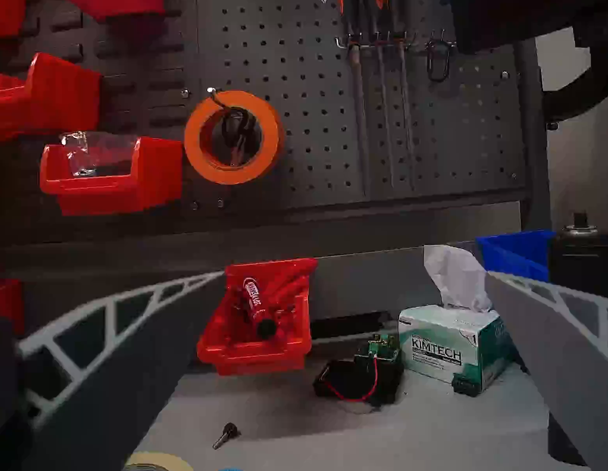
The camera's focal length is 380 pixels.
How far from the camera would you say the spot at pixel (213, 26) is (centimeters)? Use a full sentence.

In camera coordinates, the spot at pixel (213, 26) has a depth of 49.2 cm.

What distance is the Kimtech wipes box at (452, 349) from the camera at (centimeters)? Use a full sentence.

Along the camera's viewing axis, the Kimtech wipes box at (452, 349) is 44.5 cm out.

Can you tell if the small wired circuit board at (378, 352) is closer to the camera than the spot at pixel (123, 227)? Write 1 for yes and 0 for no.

1

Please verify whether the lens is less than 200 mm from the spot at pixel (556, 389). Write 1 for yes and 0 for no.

1

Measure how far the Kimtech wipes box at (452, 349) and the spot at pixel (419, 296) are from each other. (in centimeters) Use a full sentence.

Going straight from the Kimtech wipes box at (452, 349) to the spot at pixel (419, 296) covers 8.7 cm.

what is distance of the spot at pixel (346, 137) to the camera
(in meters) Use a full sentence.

Relative to the camera, the spot at pixel (346, 137) sits at a depth of 0.510 m.

